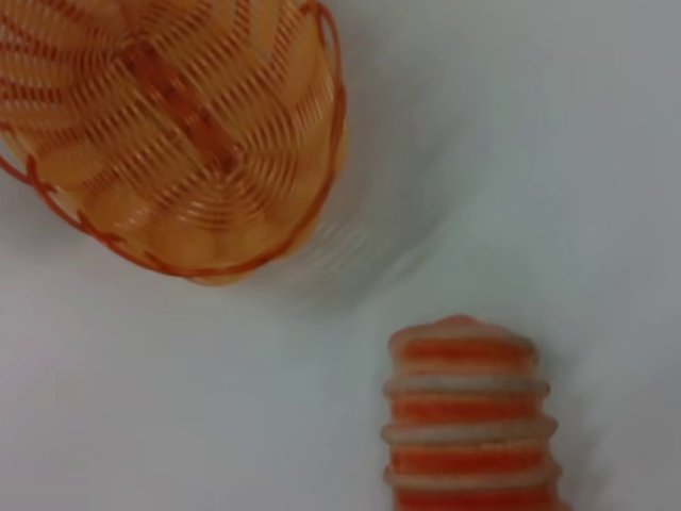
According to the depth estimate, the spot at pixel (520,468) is 210 millimeters from the camera.
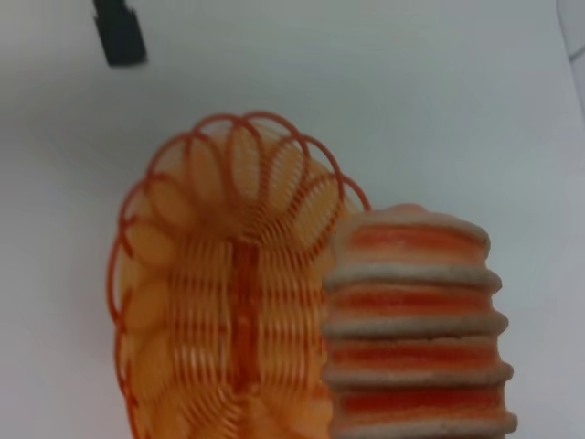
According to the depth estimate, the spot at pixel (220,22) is 345 millimeters from the camera.
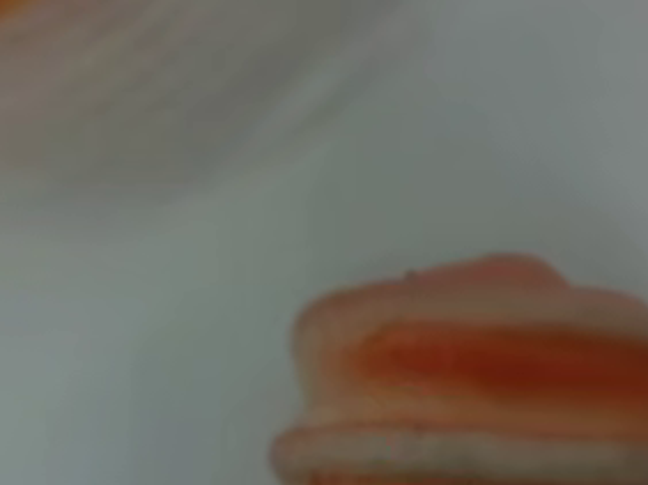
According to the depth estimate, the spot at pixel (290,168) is 202 millimeters from the camera.
